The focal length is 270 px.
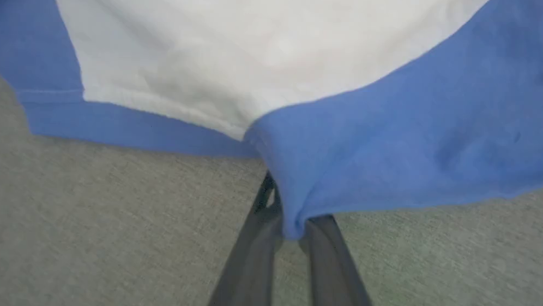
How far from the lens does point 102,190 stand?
0.409ft

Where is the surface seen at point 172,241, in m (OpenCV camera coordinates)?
(-0.042, 0.038, 0.117)

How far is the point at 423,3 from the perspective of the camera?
153mm

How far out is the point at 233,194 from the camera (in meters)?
0.119

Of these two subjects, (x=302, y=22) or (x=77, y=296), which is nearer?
(x=77, y=296)

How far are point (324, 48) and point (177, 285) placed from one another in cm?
13.6

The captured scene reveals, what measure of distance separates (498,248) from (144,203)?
0.503ft

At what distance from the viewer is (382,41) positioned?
14.7cm

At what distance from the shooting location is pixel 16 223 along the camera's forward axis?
12.5 cm

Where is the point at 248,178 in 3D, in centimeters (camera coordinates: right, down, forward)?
(-1.0, 1.2, 12.0)

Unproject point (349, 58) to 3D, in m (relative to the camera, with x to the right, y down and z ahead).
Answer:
(0.043, -0.052, 0.144)

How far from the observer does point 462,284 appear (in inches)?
4.09

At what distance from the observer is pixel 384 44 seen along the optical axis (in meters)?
0.146

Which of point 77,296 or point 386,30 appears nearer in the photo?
point 77,296

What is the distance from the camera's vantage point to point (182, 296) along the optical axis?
11.1cm

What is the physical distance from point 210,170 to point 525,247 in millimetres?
139

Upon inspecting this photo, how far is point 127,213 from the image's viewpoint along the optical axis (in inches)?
4.78

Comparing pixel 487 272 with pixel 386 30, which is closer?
pixel 487 272

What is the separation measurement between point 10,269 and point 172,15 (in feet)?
0.475

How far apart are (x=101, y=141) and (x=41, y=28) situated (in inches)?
3.32

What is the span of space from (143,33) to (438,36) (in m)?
0.160
